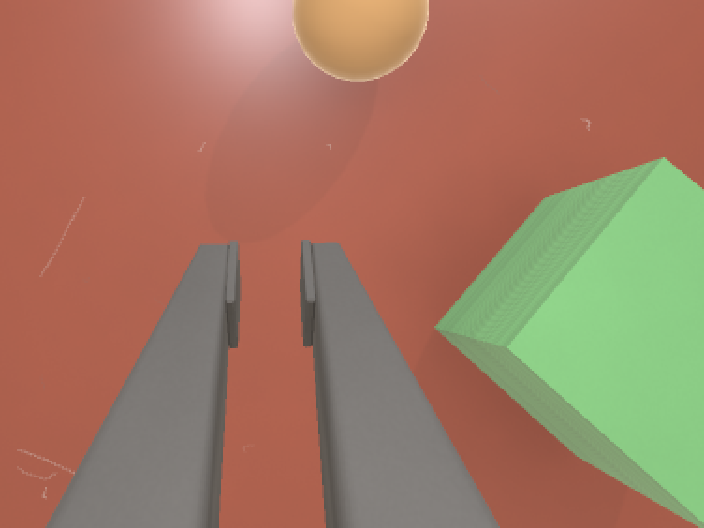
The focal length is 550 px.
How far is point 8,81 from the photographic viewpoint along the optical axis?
0.565ft

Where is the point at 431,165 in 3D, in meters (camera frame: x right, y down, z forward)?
(0.027, -0.035, 0.190)

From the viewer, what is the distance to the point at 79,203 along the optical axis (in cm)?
17.4

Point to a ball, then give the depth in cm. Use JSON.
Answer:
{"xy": [360, 10], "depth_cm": 14.7}

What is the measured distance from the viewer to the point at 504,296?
15.5 cm

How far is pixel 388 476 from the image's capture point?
0.260ft

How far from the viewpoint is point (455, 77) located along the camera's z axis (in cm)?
19.2

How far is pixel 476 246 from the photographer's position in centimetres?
19.1

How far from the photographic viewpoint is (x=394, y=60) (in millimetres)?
162

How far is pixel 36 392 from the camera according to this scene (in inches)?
6.72

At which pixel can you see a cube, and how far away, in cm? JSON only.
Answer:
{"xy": [658, 339], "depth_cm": 13.4}

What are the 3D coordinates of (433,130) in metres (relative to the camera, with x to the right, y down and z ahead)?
(0.028, -0.047, 0.190)
